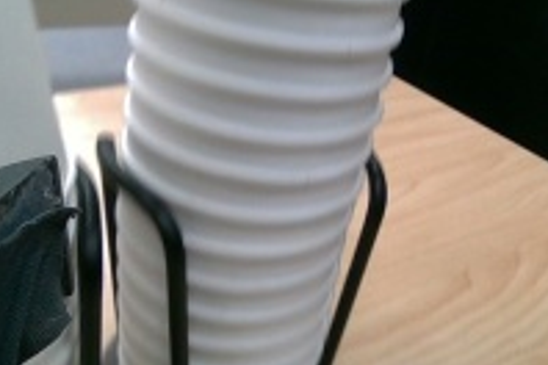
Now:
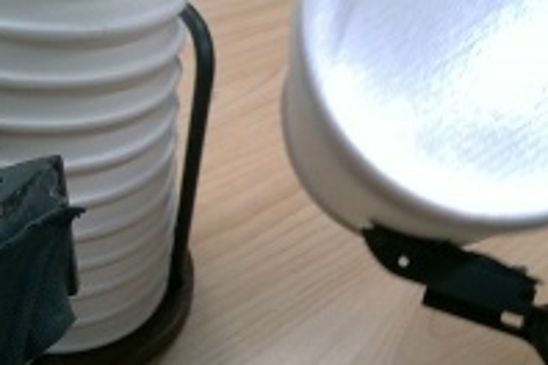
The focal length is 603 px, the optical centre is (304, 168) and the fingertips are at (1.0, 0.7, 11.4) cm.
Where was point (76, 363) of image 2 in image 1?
out of view
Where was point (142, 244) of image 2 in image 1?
[294, 351]
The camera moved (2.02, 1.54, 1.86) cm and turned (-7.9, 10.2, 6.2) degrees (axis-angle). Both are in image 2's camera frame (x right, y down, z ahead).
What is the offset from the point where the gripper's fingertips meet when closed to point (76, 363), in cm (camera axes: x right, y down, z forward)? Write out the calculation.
In image 1: out of view, so can't triangulate
Depth by eye ≈ 22.4 cm
Right of the camera = (x - centre x) × depth / focal length = (76 - 304) × 22.4 / 603 = -8.5 cm
Down from the camera = (y - centre y) × depth / focal length = (363 - 168) × 22.4 / 603 = 7.2 cm
Offset = (right, down, depth) - fingertips = (-8.5, 7.2, 22.4) - (1.0, 0.7, 11.4) = (-9.5, 6.5, 11.0) cm
Between the fingers? no
